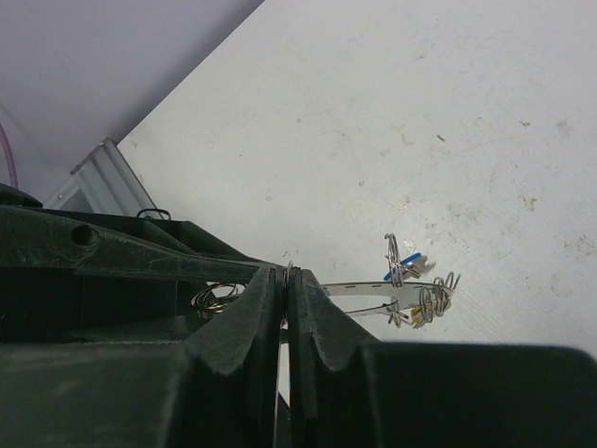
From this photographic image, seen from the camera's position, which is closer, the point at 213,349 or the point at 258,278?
the point at 213,349

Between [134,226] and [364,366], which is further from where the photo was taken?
[134,226]

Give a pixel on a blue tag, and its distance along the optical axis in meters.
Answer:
(409, 260), 0.464 meters

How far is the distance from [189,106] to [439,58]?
0.38 m

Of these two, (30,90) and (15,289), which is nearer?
(15,289)

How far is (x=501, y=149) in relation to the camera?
0.47 meters

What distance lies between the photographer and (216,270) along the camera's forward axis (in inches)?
6.32

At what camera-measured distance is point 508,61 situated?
1.637 feet

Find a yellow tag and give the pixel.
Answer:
(415, 317)

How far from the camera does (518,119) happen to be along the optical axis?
474 millimetres

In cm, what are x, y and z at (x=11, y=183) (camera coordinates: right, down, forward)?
(-45.7, -6.5, 63.7)

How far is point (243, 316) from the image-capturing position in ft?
0.31

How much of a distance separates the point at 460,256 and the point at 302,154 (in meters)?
0.24

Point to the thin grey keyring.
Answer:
(368, 287)

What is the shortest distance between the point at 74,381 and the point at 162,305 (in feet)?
0.50

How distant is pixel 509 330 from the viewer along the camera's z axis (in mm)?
415

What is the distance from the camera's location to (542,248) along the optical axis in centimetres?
42.6

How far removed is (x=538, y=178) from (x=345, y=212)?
217mm

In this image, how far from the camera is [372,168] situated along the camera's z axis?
20.37 inches

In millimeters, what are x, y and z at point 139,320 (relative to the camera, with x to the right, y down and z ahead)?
(-67, 41, 172)
